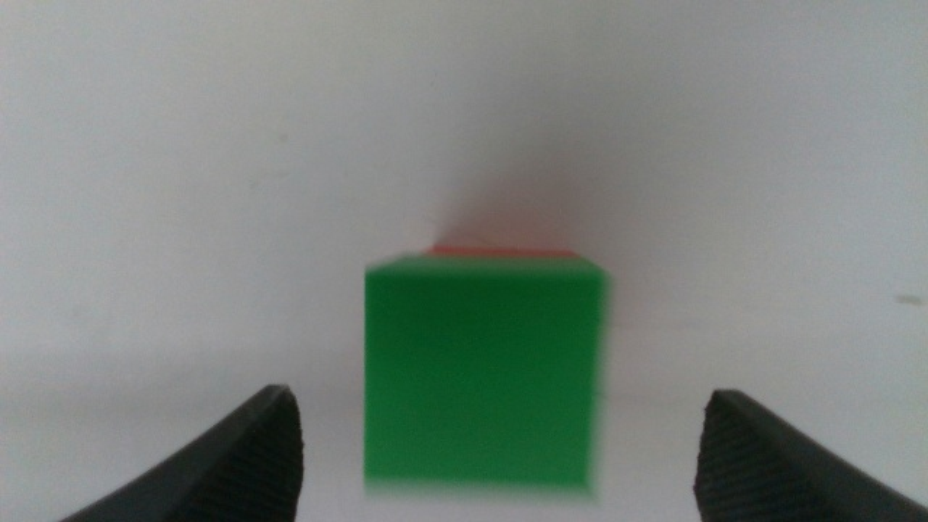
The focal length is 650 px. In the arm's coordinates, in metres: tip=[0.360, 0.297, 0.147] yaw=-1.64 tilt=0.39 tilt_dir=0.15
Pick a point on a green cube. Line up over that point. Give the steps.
Green cube: pixel (482, 371)
Going straight down, the gripper lands at: (497, 427)
Offset right in the picture ≈ -0.003 m
Offset up in the picture ≈ 0.012 m
Picture right, in the arm's axes = (cos(yaw), sin(yaw)) = (cos(-1.64), sin(-1.64)) = (-0.069, -0.998)
Picture up, in the arm's axes = (-sin(yaw), cos(yaw)) = (0.998, -0.069)
Move = offset right × picture right + offset up × picture up = -0.003 × (-0.069, -0.998) + 0.012 × (0.998, -0.069) = (0.012, 0.002) m
Goal = tip + move = (0.360, 0.297) + (0.012, 0.002) = (0.372, 0.299) m
Distance to move = √(0.012² + 0.002²) = 0.012 m
Lined up already (within 0.02 m)? 0.012 < 0.02, so yes
